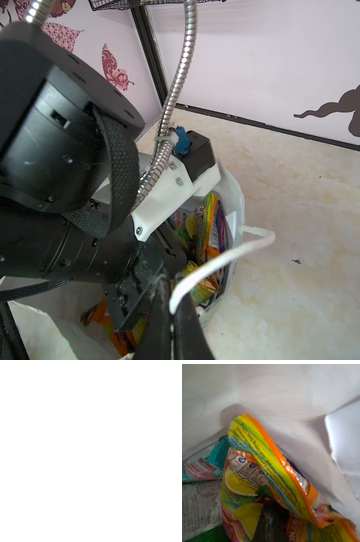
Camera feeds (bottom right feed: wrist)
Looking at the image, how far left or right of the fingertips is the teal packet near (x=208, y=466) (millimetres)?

75 left

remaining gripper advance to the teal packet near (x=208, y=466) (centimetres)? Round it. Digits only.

5

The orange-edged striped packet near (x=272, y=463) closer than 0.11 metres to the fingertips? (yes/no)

Yes

